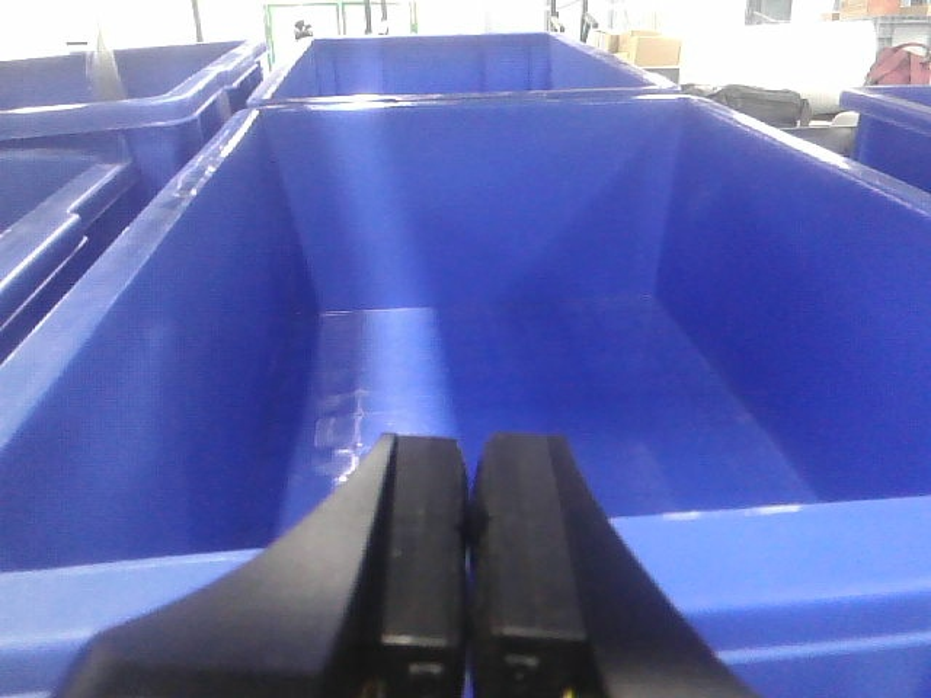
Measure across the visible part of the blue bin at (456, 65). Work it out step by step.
True size ≈ 33.3 cm
Edge pixels: (273, 72), (619, 60)
Apparent size = √((619 − 273)² + (72 − 60)²) = 346 px
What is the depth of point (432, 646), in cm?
7.6
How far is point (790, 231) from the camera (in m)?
0.408
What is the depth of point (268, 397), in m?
0.458
